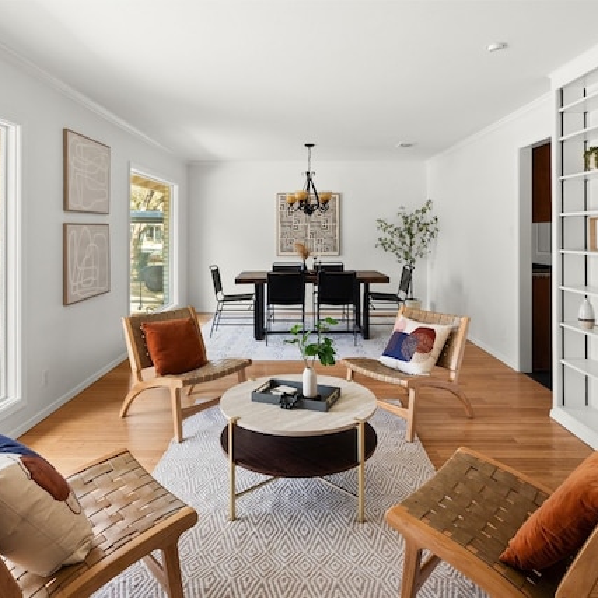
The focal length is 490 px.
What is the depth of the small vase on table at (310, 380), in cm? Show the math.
Opposite edges: (309, 367), (309, 398)
Physical size ≈ 17.1 cm
Size in the image = 398 - 367 = 31 px
Distance = focal length * physical size / size in the image = 490 * 17.1 / 31 = 270.3 cm
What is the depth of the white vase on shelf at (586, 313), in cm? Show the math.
Opposite edges: (586, 295), (586, 327)
Physical size ≈ 21.9 cm
Size in the image = 327 - 295 = 32 px
Distance = focal length * physical size / size in the image = 490 * 21.9 / 32 = 335.3 cm
